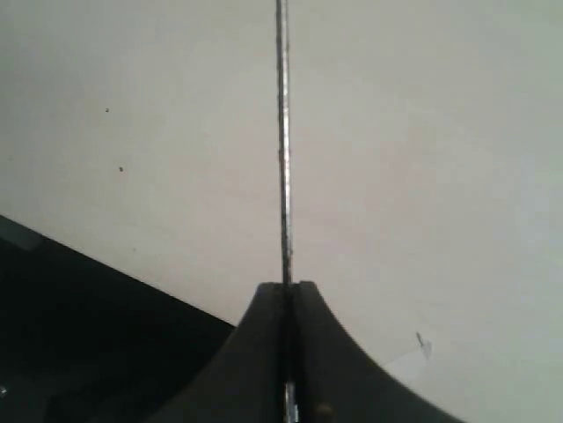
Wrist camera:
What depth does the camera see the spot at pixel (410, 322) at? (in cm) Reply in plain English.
The camera is separated from the spot at pixel (410, 322) by 22.7 cm.
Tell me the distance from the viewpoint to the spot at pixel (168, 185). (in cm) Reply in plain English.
The distance from the camera to the spot at pixel (168, 185) is 24.7 cm.
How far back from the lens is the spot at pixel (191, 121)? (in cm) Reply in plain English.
In this image, the depth of the spot at pixel (191, 121) is roughly 24.0 cm.
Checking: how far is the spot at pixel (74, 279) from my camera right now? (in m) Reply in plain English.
In camera coordinates, the spot at pixel (74, 279) has a depth of 0.265 m.
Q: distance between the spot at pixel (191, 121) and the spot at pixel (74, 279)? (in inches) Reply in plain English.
Measured point to point, the spot at pixel (191, 121) and the spot at pixel (74, 279) are 4.8 in apart.
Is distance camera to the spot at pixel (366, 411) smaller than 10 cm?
yes
